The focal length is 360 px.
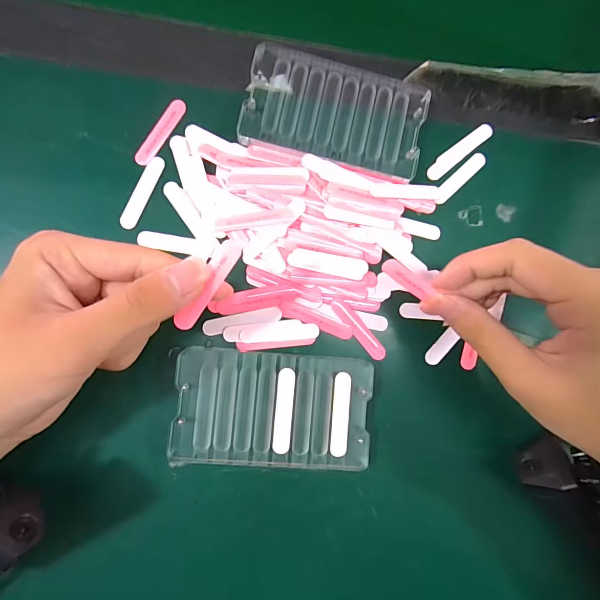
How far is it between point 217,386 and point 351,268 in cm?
11.4

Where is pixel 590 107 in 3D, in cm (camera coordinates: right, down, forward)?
(22.3, -14.8, 28.1)

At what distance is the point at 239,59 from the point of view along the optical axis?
25.1 centimetres

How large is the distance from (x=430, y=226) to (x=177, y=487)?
23.7cm

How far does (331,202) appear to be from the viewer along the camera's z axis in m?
0.24

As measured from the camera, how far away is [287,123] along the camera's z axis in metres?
0.24

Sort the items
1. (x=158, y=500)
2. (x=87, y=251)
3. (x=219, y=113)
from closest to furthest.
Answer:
(x=87, y=251)
(x=158, y=500)
(x=219, y=113)

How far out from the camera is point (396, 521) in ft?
0.78

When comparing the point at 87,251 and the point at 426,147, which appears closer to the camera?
the point at 87,251

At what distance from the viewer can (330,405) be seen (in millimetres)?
228

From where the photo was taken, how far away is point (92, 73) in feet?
0.81

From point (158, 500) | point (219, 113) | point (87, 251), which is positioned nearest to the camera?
point (87, 251)

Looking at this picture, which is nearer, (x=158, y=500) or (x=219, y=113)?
(x=158, y=500)

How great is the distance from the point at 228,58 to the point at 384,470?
11.73 inches

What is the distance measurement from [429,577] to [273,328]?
19.1 cm

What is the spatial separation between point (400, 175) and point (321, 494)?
0.22 meters

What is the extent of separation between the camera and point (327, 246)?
24.1 centimetres

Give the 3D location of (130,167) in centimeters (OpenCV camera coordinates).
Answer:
(-11.1, -8.7, 23.8)

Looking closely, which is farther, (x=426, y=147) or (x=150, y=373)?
(x=426, y=147)

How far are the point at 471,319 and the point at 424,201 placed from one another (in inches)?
3.98

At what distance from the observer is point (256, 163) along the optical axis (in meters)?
0.24

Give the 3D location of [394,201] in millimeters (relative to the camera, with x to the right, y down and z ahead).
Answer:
(64, -67, 249)

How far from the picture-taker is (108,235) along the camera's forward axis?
23.1 centimetres
